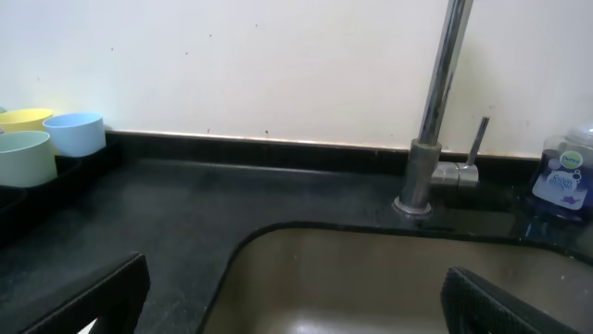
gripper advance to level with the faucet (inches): 10.3
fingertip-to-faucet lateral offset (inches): right by 6.3
